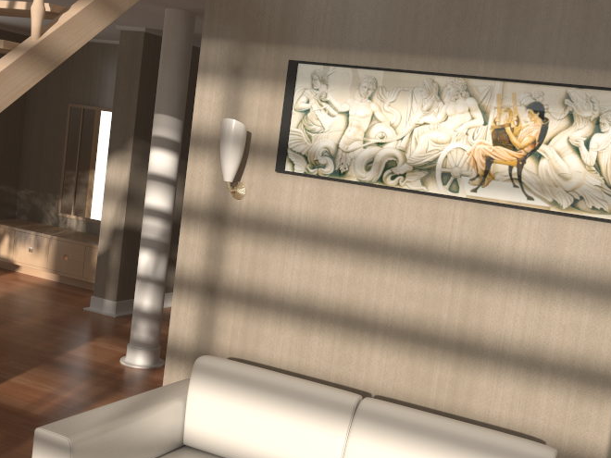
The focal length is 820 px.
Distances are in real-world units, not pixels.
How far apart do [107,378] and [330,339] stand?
227 cm

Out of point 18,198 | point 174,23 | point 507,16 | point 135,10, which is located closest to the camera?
point 507,16

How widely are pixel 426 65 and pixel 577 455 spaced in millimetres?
1636

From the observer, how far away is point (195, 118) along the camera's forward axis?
12.6 feet

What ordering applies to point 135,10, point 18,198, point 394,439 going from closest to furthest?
point 394,439 → point 135,10 → point 18,198

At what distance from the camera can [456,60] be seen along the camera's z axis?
324cm

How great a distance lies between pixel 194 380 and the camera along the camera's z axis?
3.32 metres

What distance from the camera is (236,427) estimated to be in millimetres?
3190

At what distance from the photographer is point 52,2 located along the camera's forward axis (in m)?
5.95

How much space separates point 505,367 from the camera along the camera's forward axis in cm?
319

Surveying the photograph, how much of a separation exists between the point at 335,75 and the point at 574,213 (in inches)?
45.2

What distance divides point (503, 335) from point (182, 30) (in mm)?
3236

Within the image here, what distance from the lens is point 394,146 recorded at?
3.36 m

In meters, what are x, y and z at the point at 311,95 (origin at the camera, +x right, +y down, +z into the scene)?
(0.03, -0.57, 3.53)

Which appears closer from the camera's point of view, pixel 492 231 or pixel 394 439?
pixel 394 439

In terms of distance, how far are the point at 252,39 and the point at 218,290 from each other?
115 centimetres

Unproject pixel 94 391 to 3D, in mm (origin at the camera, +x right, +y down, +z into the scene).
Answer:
(-1267, 983, 5023)

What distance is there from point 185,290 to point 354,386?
37.1 inches

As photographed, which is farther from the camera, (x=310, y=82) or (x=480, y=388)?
(x=310, y=82)

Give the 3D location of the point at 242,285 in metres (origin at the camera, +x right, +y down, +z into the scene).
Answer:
(-0.29, 0.26, 3.74)

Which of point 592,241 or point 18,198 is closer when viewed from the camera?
point 592,241

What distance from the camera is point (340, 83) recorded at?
3466mm

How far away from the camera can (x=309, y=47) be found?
354cm
